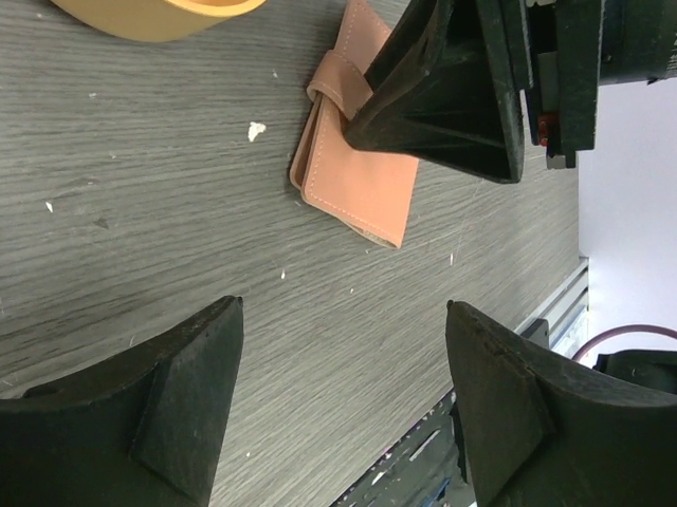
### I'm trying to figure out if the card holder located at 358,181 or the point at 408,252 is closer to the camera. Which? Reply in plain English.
Comparing how far the card holder located at 358,181 and the point at 408,252 are from the camera, the nearer is the card holder located at 358,181.

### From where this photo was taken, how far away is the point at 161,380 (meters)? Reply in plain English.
The camera's distance to the point at 161,380 comes out to 0.086 m.

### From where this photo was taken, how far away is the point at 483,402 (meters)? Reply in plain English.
Measured from the camera, the point at 483,402 is 0.106 m away.

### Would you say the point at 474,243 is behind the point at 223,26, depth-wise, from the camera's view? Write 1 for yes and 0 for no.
1

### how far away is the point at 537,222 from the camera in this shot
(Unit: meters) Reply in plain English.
Seen from the camera, the point at 537,222 lies at a depth of 0.460 m.

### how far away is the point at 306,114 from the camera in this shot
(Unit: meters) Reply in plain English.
The distance between the lens and the point at 306,114 is 0.210 m.

